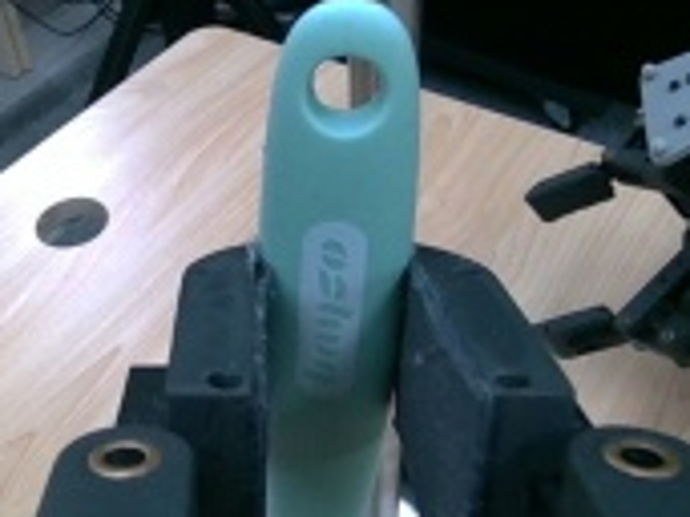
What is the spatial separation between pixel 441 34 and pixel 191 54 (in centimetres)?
97.1

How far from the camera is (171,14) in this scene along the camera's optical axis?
158.2cm

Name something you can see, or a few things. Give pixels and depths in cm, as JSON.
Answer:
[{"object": "teal-handled utensil", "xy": [336, 288], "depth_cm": 10.4}]

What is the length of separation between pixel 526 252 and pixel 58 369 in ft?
0.94

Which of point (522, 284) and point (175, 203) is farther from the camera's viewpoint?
point (175, 203)

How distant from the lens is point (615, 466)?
0.07 m

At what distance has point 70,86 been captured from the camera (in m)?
1.72

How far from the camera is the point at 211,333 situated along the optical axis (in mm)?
85

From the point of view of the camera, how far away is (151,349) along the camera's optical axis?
0.49m

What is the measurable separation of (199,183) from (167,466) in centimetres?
54.3

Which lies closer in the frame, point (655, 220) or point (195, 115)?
point (655, 220)

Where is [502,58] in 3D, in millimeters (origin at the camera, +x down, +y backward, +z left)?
(-351, -1581, -270)

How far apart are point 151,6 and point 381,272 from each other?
1.47m

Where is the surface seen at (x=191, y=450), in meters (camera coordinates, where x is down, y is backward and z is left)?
(0.016, -0.070, 0.013)

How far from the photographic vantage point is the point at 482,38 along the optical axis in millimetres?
1576

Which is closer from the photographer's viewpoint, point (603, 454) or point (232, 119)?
point (603, 454)

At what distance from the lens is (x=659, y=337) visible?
0.39m

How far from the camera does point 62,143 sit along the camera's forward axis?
632mm
